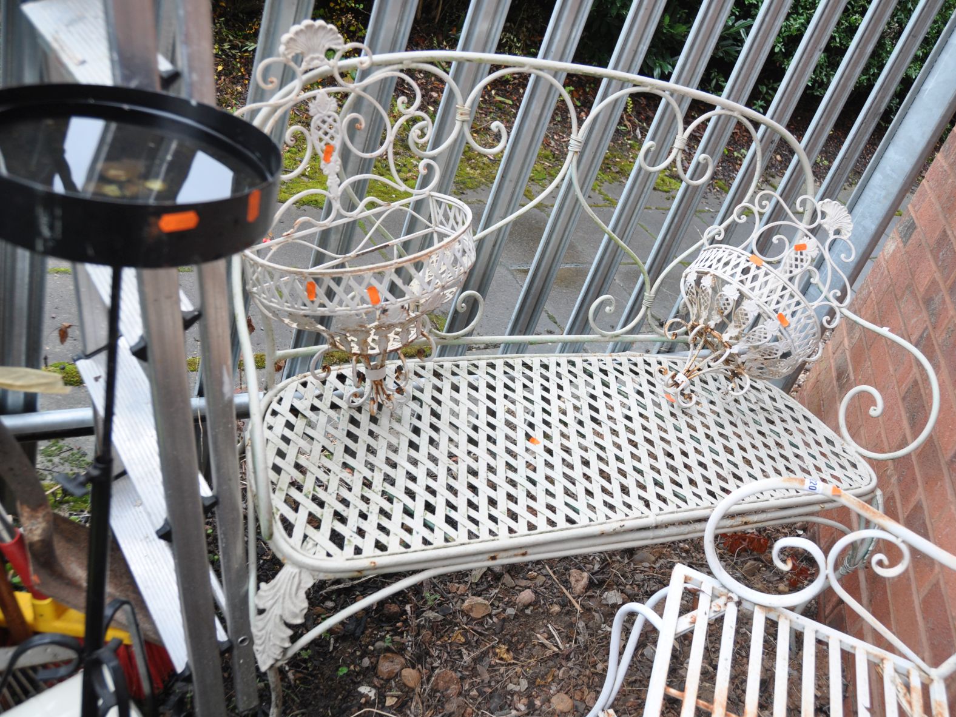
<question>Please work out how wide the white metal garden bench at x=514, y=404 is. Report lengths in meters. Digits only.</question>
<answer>1.14</answer>
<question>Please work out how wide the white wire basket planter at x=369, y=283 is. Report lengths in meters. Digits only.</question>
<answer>0.33</answer>
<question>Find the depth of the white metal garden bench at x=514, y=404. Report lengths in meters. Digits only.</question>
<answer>1.84</answer>
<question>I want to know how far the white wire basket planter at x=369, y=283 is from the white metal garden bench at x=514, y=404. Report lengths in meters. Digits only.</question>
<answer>0.39</answer>
